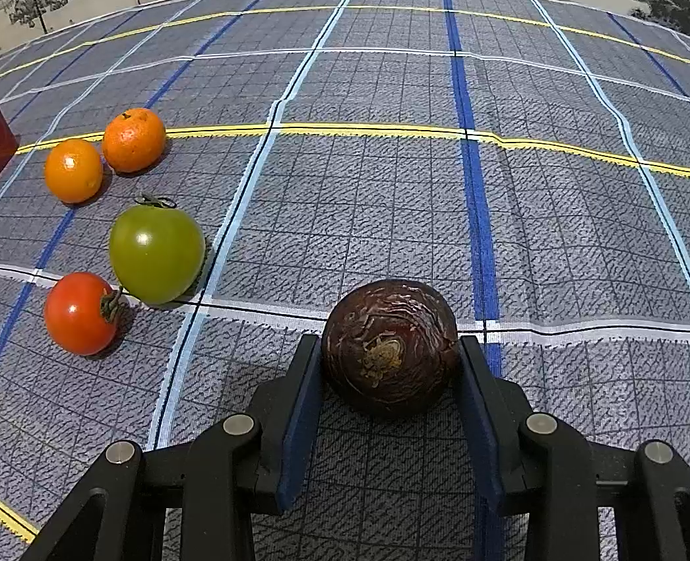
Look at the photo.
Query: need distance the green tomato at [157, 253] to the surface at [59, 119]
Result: Just about 9.7 in.
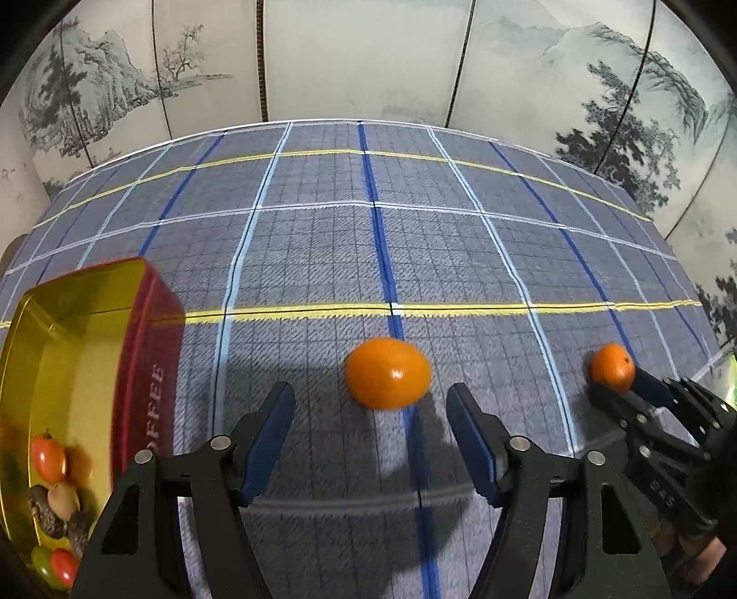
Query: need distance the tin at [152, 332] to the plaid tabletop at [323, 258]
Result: Just about 4.7 in.
